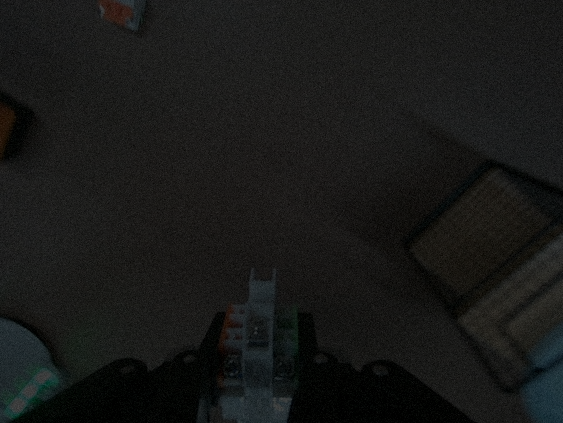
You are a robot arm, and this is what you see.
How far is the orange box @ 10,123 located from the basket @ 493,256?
56.6cm
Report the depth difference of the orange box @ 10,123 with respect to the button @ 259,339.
27.8cm
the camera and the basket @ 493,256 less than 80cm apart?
Yep
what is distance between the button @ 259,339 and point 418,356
53.7cm
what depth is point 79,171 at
45.4cm
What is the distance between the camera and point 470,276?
37.0cm
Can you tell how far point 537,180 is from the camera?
35.3cm
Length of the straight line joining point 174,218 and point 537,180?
43.8cm
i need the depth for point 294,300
52.5cm
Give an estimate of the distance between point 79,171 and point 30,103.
9.7cm
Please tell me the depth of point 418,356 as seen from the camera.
56.4cm
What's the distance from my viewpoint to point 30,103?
42.1cm
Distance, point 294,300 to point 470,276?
25.1cm
